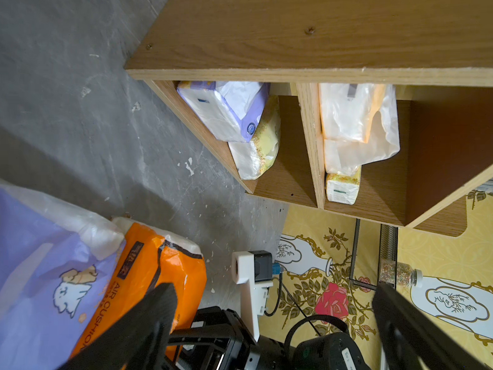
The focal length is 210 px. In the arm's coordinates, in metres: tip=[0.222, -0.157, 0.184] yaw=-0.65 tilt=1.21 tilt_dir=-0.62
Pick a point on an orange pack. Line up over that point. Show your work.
Orange pack: at (159, 258)
Going straight down, the gripper lands at: (78, 226)
Gap right in the image ≈ 0.031 m
Gap up in the image ≈ -0.047 m
Image right, in the arm's axes = (cos(yaw), sin(yaw)) = (cos(-0.65), sin(-0.65)) = (0.796, -0.605)
Image up, in the arm's axes = (-sin(yaw), cos(yaw)) = (0.605, 0.796)
Move = gap right * image right + gap up * image up = 0.031 * (0.796, -0.605) + (-0.047) * (0.605, 0.796) = (-0.004, -0.056) m
New position = tip + move = (0.222, -0.157) + (-0.004, -0.056) = (0.218, -0.213) m
Length of the move = sqrt((-0.004)^2 + (-0.056)^2) = 0.056 m
Already lined up (within 0.02 m)? 0.056 >= 0.02, so no
